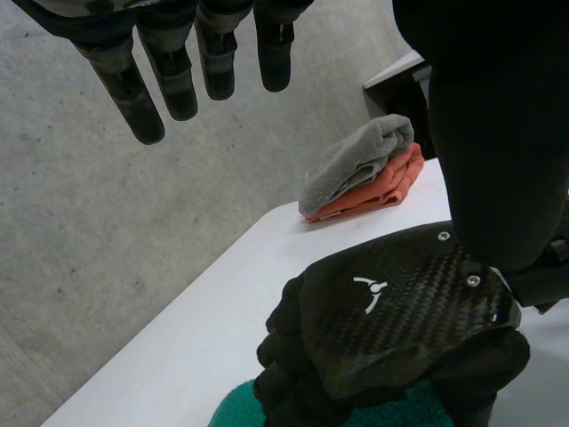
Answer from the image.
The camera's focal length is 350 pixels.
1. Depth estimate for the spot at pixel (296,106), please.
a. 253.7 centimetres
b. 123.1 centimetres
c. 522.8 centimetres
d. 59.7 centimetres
b. 123.1 centimetres
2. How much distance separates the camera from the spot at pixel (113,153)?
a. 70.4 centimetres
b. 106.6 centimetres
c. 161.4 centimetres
a. 70.4 centimetres
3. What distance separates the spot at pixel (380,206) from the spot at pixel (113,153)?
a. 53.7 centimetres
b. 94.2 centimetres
a. 53.7 centimetres
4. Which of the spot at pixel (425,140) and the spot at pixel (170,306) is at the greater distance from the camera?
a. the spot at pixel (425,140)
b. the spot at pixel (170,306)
a. the spot at pixel (425,140)
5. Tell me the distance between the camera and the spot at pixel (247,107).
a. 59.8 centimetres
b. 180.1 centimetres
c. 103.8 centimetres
c. 103.8 centimetres
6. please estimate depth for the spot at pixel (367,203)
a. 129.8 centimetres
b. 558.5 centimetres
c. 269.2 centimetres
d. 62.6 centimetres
d. 62.6 centimetres
